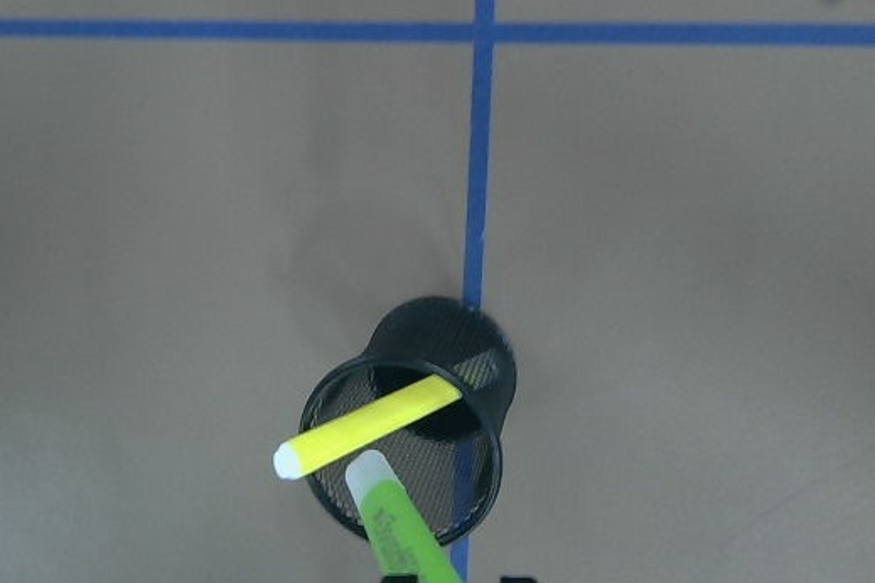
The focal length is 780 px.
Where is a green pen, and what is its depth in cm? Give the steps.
Pixel: (403, 545)
Edges: (375, 555), (425, 524)
Size in pixels = sqrt((425 - 375)^2 + (555 - 524)^2) = 59 px
True size ≈ 1.6 cm
Distance from the camera = focal length * true size / size in pixels = 780 * 1.6 / 59 = 21.2 cm
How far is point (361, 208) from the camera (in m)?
0.405
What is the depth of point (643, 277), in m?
0.375
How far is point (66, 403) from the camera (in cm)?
48.0
